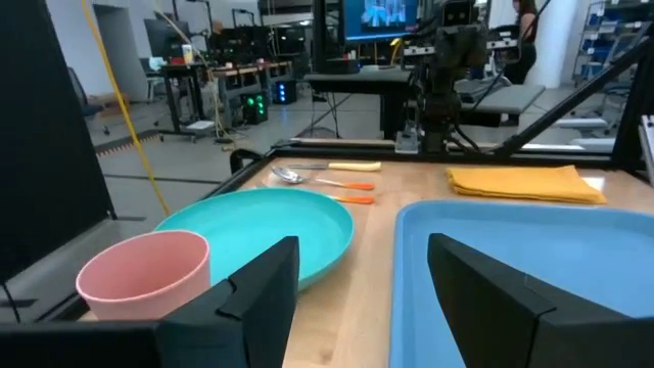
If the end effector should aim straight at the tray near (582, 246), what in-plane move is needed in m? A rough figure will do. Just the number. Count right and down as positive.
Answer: [0.30, 0.15]
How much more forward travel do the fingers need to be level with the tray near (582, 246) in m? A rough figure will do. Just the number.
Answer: 0.26
